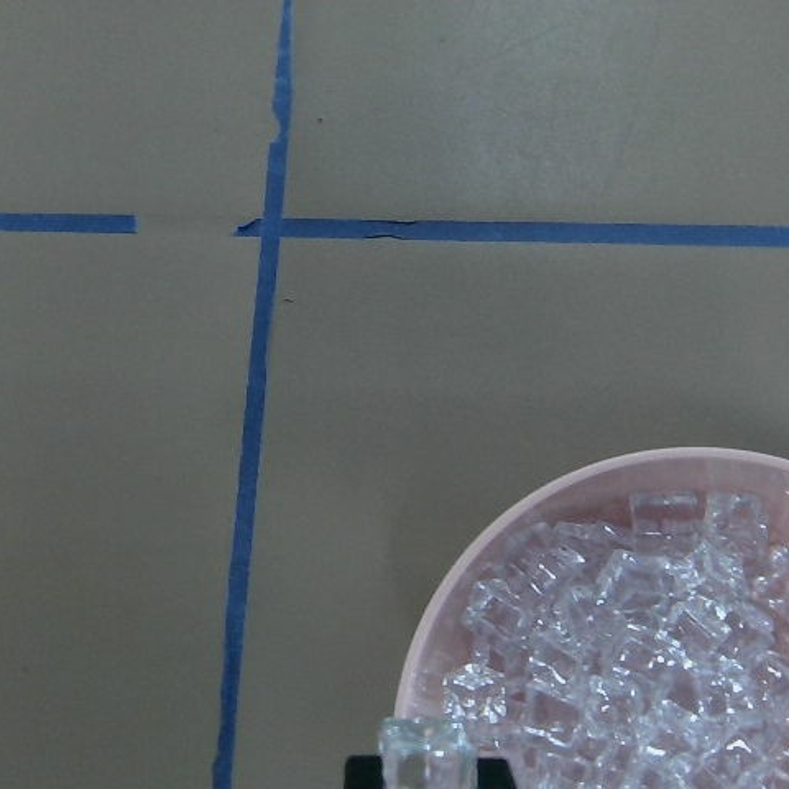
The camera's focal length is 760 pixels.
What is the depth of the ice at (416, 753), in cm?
15.2
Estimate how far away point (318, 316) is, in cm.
37.8
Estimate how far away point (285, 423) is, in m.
0.371
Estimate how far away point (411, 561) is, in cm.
35.4
